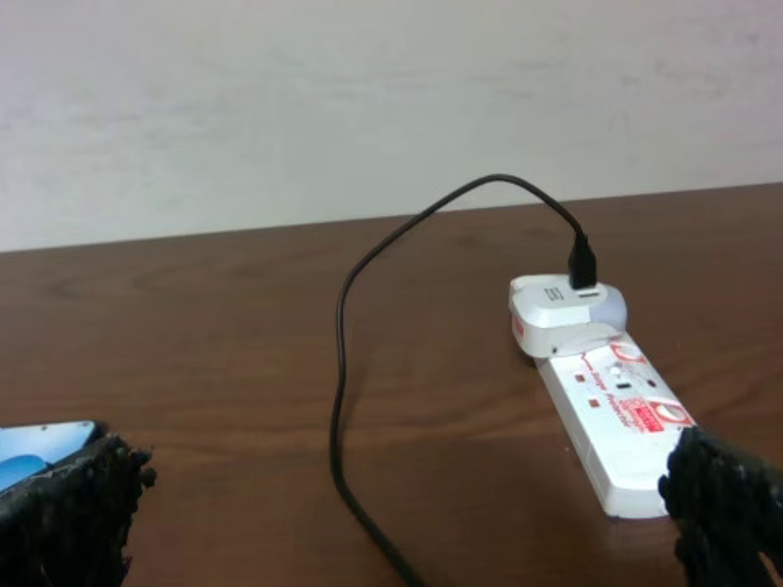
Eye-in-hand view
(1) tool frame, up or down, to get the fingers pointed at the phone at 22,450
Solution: The gripper should go down.
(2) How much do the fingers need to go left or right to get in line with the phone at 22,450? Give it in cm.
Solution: Probably 23.6 cm left.
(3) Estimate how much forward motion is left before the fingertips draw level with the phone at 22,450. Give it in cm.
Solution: Something like 19.1 cm.
